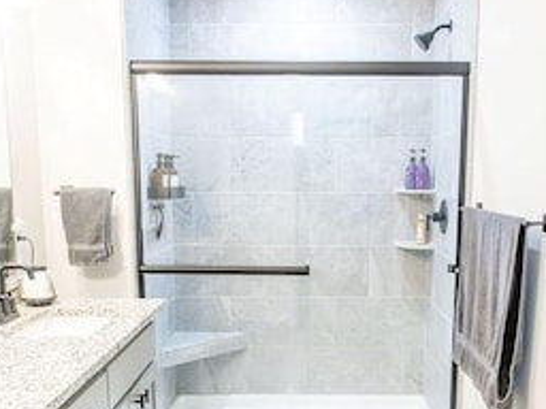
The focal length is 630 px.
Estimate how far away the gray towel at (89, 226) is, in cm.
280.7
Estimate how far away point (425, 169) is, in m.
3.654
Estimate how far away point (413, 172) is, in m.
3.658
